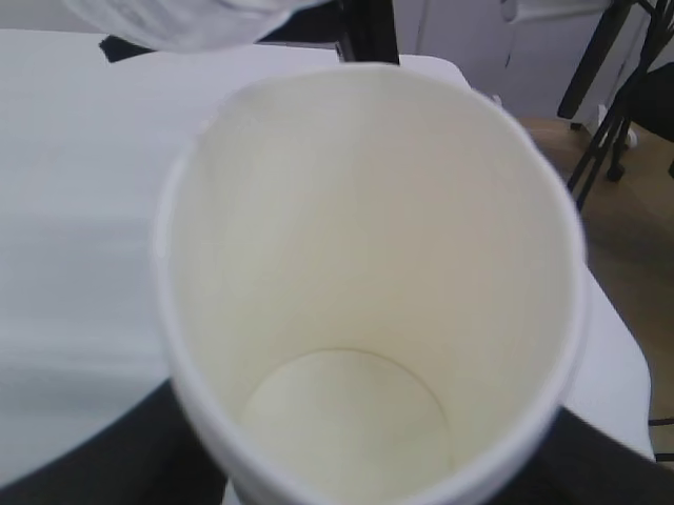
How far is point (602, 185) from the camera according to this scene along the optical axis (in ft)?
4.87

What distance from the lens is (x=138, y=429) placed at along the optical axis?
6.5 centimetres

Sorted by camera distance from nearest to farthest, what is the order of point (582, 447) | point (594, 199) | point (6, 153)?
point (582, 447) < point (6, 153) < point (594, 199)

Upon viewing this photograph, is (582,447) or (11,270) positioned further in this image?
(11,270)

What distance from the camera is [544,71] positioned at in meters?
1.52

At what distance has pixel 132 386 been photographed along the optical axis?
0.20m

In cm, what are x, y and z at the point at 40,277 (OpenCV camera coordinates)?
(-13.7, 1.9, 24.1)

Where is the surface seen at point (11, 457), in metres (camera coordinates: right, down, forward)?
(-0.109, 0.074, 0.175)

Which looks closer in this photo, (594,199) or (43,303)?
(43,303)

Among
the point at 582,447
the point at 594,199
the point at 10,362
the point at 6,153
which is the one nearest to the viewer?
the point at 582,447

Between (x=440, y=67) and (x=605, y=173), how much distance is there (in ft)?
4.12

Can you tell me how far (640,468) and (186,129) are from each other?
0.35 meters

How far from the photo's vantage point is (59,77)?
40.8 centimetres

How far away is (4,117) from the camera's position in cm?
35.3

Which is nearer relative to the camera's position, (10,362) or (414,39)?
(10,362)

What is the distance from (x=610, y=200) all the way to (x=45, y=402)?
151.2 cm

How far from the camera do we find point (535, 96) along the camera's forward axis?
1.58 metres

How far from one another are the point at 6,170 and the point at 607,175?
1.57 m

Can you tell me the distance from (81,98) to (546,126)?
1.56 m

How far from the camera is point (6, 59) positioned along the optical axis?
0.42m

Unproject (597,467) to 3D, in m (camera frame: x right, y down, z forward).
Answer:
(0.032, 0.028, 0.064)

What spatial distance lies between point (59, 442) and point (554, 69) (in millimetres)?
1627

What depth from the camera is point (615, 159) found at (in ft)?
4.91
